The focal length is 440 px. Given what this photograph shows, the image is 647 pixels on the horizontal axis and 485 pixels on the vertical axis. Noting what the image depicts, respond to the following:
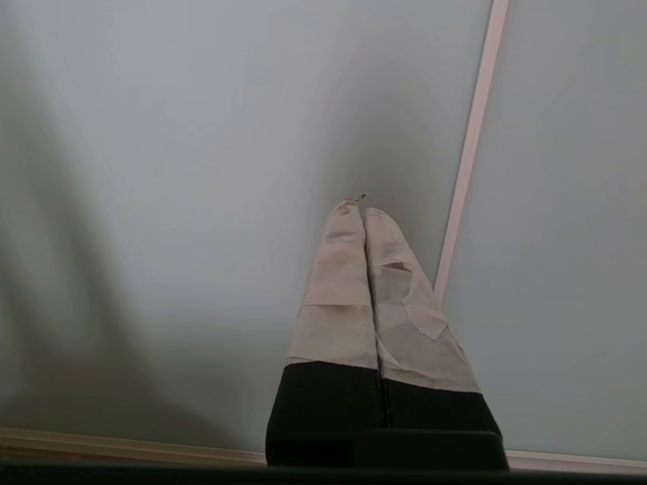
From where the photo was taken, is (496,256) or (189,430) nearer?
(496,256)

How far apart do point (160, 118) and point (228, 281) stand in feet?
0.727

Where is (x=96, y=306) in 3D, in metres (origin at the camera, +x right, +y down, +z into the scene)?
(-0.326, 0.091, 0.616)

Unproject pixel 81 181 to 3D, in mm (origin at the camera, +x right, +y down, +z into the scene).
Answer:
(-285, -71, 505)

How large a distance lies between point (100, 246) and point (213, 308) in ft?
0.546

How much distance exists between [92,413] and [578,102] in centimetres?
85.9

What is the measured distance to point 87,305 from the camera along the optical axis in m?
0.616

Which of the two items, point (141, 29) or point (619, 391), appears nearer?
point (141, 29)

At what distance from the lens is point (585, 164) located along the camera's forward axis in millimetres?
457

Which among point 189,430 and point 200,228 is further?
point 189,430

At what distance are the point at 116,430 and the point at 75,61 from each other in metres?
0.644

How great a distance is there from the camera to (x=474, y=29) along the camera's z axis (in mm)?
393

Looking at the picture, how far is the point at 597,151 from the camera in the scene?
0.449 m

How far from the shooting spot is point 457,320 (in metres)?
0.584

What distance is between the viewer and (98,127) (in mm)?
468

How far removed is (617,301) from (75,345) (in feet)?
2.530

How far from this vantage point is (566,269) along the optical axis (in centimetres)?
53.0

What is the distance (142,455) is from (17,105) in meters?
0.616

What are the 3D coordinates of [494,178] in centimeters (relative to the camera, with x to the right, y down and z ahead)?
(18.4, -6.9, 47.1)

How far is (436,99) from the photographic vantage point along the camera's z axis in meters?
0.429

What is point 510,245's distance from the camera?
51.6 centimetres
